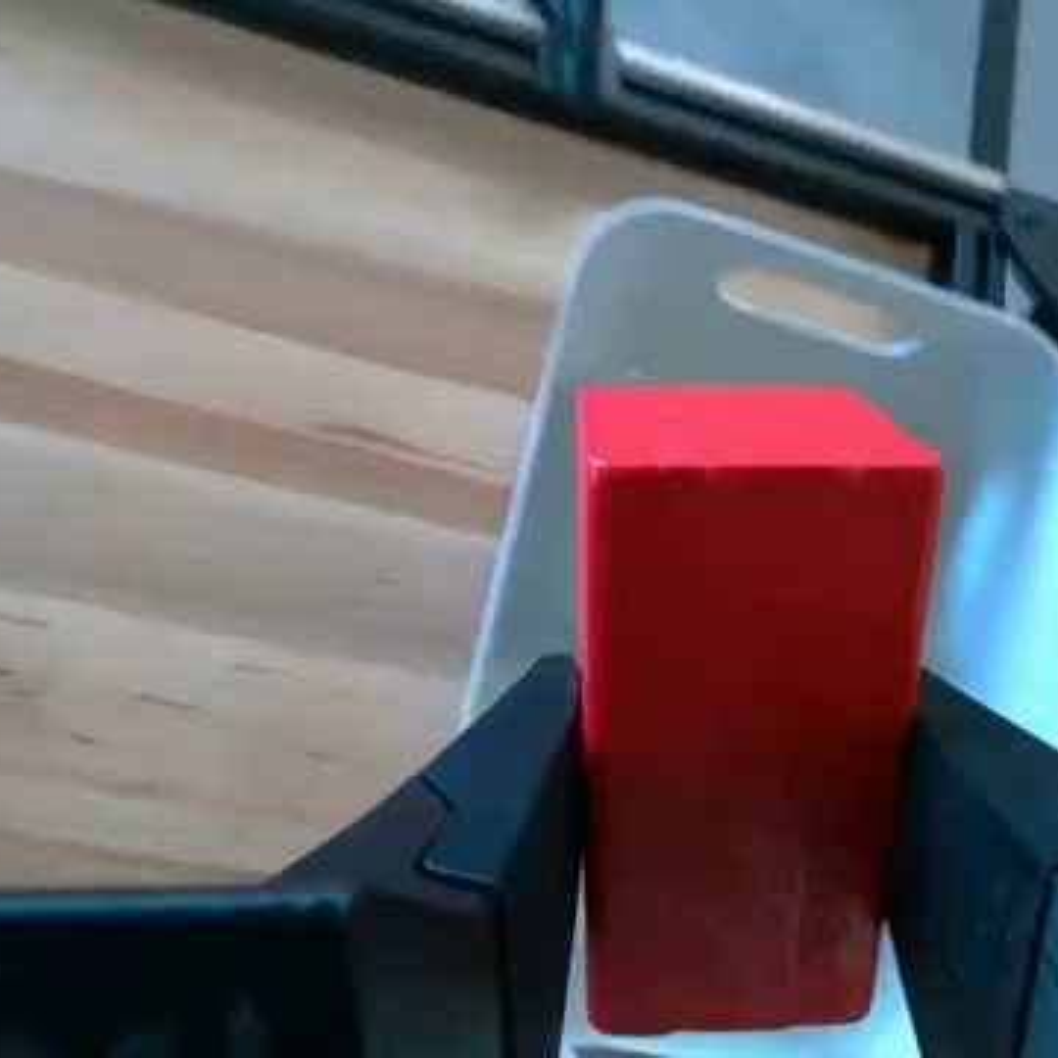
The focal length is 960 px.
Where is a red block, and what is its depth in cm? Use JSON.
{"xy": [759, 489], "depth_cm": 7.8}
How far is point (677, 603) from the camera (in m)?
0.08
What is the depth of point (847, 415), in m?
0.10
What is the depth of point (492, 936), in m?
0.06
